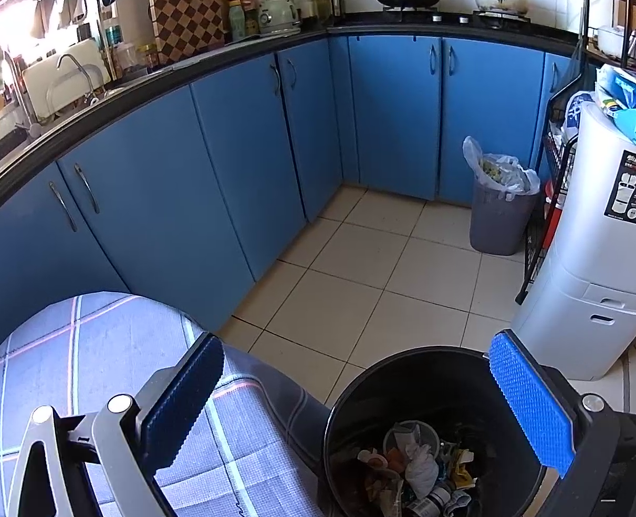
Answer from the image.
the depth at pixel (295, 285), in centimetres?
It's roughly 115.7 cm from the lens.

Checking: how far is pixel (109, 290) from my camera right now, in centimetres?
About 62.3 cm from the camera.

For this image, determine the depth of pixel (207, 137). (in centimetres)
I'd say 77.5 cm.

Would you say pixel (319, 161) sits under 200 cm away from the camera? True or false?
True

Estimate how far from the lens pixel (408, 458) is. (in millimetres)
Looks like 392 mm.

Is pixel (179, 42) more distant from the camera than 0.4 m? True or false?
True

